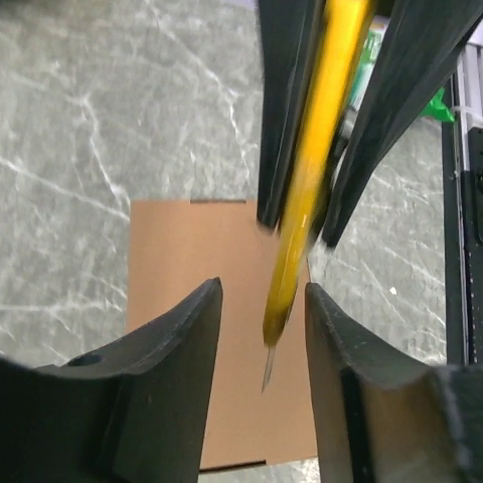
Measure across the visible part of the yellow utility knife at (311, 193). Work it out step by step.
Real span: about 1.1 cm
Edge pixels: (288, 188), (326, 197)
Span in the image = sqrt((326 - 288)^2 + (197 - 188)^2) = 39 px
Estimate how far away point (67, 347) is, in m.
0.404
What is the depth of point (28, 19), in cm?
54.1
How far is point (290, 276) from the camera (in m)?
0.121
